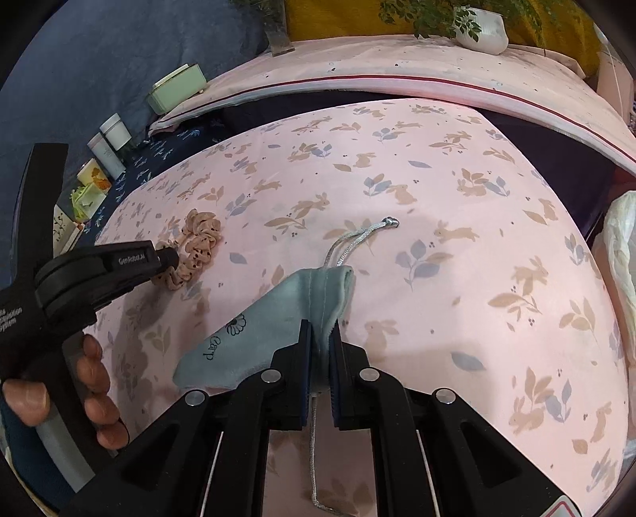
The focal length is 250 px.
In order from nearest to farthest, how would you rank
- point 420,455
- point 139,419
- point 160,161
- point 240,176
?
1. point 420,455
2. point 139,419
3. point 240,176
4. point 160,161

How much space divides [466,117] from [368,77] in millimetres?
153

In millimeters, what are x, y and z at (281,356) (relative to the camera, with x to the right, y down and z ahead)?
(-14, 33, 88)

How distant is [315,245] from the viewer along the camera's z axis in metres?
0.162

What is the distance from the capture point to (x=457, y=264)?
0.416 feet

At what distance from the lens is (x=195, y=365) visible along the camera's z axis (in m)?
0.136

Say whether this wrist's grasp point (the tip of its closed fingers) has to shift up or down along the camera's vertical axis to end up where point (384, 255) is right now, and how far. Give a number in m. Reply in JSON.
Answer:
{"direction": "up", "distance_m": 0.044}

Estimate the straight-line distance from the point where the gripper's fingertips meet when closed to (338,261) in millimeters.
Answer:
46

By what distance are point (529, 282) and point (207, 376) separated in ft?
0.663

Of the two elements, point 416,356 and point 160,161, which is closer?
point 416,356

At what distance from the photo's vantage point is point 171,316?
0.535 ft

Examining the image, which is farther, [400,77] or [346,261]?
[400,77]

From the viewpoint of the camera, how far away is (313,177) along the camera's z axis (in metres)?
0.203

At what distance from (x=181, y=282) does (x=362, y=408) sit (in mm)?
171

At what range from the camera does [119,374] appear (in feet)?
0.484

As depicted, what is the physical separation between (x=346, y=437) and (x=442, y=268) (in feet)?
0.339

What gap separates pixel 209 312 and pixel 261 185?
12.7 cm

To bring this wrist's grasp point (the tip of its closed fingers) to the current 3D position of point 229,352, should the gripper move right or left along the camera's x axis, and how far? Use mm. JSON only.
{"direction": "left", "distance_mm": 55}

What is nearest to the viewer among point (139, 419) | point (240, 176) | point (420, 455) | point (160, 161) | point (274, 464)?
point (420, 455)

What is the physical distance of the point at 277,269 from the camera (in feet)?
0.525

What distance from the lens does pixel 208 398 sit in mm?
62

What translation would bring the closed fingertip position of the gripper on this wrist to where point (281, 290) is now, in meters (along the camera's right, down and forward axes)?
(-0.023, -0.023, 0.012)

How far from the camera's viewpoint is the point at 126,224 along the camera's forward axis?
30.0 cm

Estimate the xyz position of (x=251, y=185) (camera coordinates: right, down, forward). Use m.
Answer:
(-0.067, -0.080, 0.224)

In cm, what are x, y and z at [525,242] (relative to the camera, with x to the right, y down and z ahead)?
(13.4, -1.6, 11.8)

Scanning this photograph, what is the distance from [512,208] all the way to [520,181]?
3.9cm

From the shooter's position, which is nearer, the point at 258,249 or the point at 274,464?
the point at 274,464
